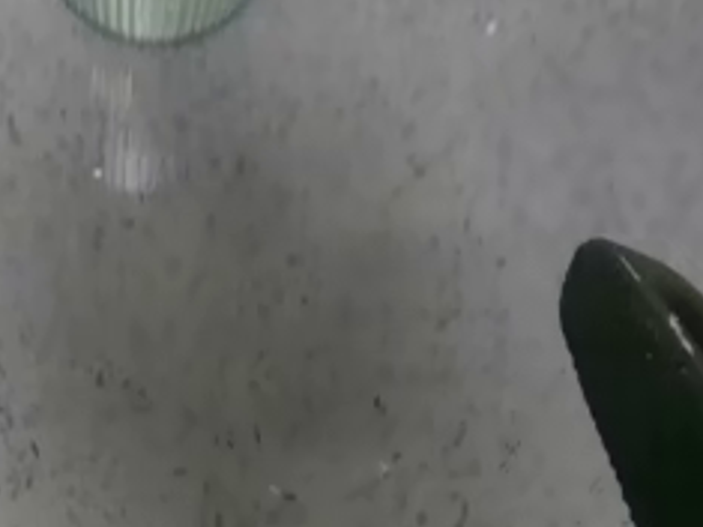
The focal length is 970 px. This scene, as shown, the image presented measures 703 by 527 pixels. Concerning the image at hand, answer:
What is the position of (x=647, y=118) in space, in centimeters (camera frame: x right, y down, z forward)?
(8.9, -4.5, 33.3)

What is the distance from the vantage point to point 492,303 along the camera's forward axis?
30.2 cm

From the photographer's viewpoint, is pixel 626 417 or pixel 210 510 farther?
pixel 210 510

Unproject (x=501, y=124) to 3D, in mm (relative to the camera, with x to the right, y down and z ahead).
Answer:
(44, -43, 321)

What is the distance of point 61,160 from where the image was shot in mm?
285

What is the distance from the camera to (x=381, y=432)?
282mm

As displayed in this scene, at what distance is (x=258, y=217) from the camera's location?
0.962ft

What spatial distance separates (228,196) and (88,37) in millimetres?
69

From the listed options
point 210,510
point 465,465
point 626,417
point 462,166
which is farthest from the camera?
point 462,166

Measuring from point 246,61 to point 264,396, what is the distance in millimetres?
106

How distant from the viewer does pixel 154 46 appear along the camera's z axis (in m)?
0.303

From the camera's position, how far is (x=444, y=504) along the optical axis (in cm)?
28.0

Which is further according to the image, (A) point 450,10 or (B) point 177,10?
(A) point 450,10

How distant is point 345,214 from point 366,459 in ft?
0.240

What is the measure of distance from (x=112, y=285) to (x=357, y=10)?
121 mm

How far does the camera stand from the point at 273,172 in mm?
299

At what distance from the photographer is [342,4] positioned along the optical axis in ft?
1.058

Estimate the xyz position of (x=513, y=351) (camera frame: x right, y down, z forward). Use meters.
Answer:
(0.045, 0.026, 0.299)

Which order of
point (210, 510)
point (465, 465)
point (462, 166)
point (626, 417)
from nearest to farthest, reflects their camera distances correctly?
point (626, 417), point (210, 510), point (465, 465), point (462, 166)

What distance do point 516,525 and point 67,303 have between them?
0.460ft

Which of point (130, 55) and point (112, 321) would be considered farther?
point (130, 55)

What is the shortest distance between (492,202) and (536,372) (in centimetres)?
5.3

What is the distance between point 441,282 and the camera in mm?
300
